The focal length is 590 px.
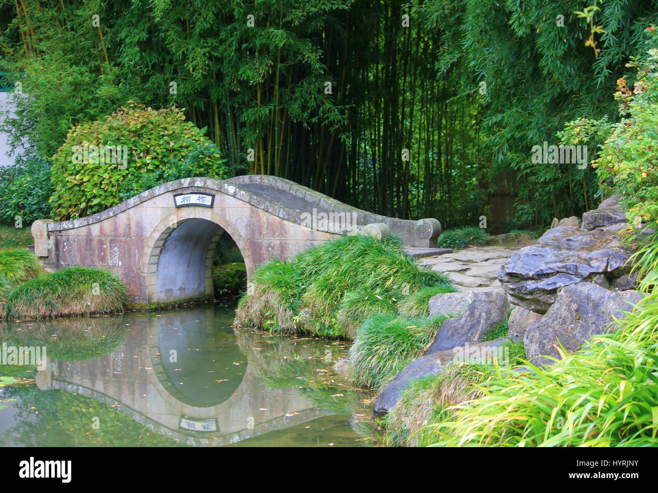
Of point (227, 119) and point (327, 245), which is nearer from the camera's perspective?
point (327, 245)

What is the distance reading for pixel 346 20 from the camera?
10.9 meters

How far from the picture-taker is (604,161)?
3962 mm

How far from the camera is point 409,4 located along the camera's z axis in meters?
9.07

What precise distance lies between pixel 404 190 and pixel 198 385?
7.76 metres

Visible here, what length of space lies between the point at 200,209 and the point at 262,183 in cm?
133

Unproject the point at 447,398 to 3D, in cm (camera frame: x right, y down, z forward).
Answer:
(77, 100, 389)

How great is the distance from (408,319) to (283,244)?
10.0ft

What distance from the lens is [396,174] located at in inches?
513

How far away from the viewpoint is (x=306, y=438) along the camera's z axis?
4316 millimetres

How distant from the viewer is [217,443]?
14.1 feet

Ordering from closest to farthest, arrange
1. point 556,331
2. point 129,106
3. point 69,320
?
point 556,331 < point 69,320 < point 129,106

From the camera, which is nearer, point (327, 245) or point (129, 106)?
point (327, 245)

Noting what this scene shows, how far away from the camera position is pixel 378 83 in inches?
464

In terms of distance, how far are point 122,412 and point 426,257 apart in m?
4.38

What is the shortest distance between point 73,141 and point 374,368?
688 cm

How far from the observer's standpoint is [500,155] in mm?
7575

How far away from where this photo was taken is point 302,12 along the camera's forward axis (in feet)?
29.3

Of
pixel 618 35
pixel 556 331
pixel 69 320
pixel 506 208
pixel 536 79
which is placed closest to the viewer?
pixel 556 331

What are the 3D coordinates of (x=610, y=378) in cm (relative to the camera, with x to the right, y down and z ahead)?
(123, 58, 260)

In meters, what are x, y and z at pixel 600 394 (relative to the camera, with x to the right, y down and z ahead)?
(1.14, 0.62, 2.48)

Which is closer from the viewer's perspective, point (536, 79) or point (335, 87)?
point (536, 79)

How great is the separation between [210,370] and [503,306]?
3.00 m
